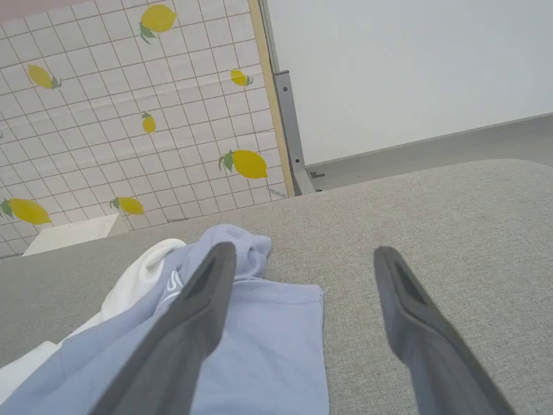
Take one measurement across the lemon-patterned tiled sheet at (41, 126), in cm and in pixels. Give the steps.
Real size: about 44.8 cm
Endpoints: (18, 19), (63, 223)
Size in pixels = sqrt((63 - 18)^2 + (223 - 19)^2) = 209 px
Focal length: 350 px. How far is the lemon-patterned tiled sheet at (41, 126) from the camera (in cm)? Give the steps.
Distance from the camera = focal length * real size / size in pixels = 350 * 44.8 / 209 = 75.0 cm
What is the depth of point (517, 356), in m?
0.218
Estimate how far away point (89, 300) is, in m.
0.313
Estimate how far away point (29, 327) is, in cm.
29.3
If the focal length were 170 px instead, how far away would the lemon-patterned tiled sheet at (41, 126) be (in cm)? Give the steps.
Distance from the camera = focal length * real size / size in pixels = 170 * 44.8 / 209 = 36.4 cm
